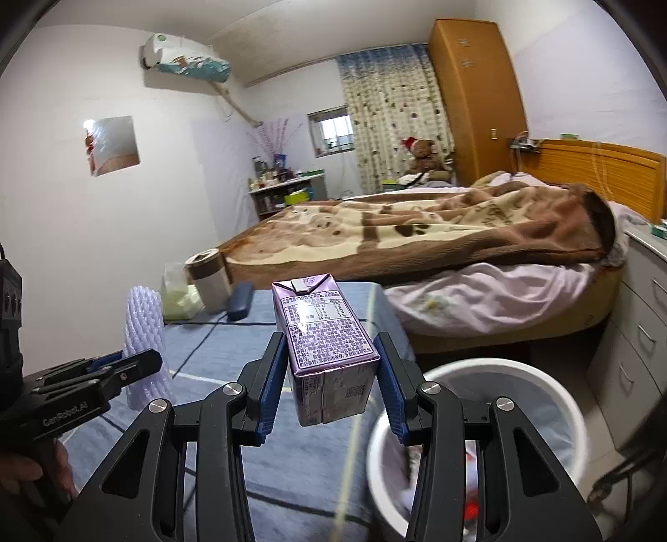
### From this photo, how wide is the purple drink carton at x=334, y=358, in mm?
I'd estimate 34 millimeters.

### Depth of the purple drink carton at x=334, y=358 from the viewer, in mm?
About 96 millimeters from the camera.

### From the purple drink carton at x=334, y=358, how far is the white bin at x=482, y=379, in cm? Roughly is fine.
Around 27 centimeters, point to point.

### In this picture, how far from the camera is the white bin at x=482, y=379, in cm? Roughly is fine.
Roughly 26 centimeters.

